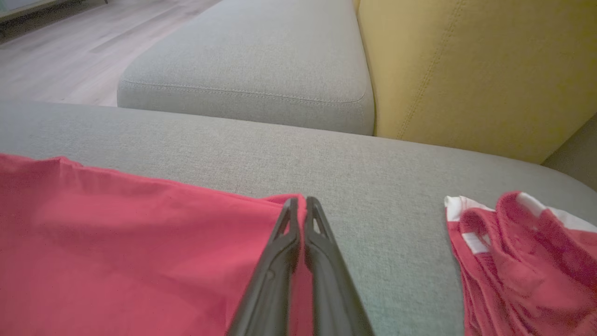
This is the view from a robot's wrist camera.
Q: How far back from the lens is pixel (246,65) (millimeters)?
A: 465 mm
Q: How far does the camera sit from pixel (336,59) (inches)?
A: 20.2 in
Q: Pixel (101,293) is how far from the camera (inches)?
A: 5.7 in
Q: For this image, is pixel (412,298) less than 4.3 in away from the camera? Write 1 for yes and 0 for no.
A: 0
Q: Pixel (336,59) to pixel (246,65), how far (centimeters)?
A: 20.2 cm
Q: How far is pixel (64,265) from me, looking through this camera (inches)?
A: 6.0 in
